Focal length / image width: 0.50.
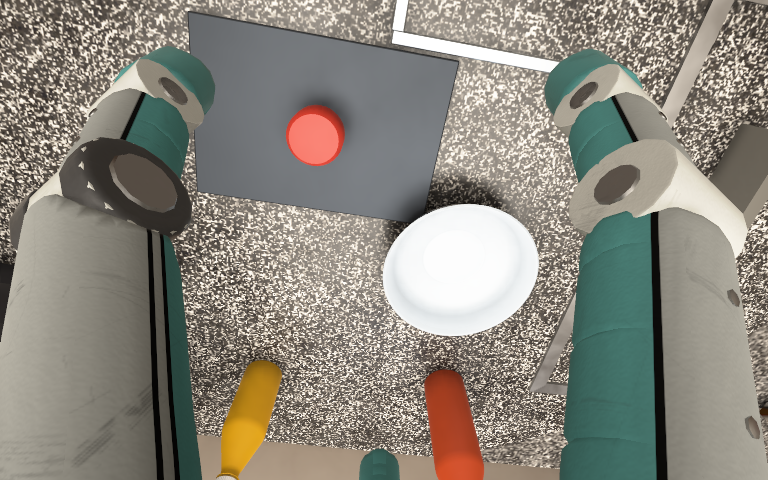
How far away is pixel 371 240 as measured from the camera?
49.0 cm

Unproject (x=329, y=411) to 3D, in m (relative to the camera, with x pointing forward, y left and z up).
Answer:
(0.631, 0.087, -0.275)

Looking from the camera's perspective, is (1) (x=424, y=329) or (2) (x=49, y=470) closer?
(2) (x=49, y=470)

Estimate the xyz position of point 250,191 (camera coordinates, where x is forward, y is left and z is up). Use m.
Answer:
(0.444, 0.151, 0.055)

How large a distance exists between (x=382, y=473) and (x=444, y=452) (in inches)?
13.91

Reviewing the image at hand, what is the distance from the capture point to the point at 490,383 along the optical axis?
23.88 inches

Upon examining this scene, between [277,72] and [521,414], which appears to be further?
[521,414]

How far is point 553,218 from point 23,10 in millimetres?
590

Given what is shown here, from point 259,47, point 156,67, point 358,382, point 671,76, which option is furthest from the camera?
point 358,382

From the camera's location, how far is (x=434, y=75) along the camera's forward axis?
1.282 ft

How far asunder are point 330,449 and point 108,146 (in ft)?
7.398

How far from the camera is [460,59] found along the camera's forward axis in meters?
0.397

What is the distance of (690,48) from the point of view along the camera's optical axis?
39.1 cm

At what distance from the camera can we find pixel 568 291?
530 millimetres

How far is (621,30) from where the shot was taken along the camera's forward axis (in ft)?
1.271

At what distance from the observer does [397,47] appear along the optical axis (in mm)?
392

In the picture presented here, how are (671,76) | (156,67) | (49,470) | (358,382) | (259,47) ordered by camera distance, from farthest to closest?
(358,382) → (671,76) → (259,47) → (156,67) → (49,470)

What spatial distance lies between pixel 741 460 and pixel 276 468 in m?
2.211

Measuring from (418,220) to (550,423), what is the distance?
46.3 cm

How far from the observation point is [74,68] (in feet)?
1.300

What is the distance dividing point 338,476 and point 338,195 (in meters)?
1.891

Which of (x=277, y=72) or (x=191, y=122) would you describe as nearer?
(x=191, y=122)

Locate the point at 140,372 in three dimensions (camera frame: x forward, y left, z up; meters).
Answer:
(0.043, 0.027, -0.015)
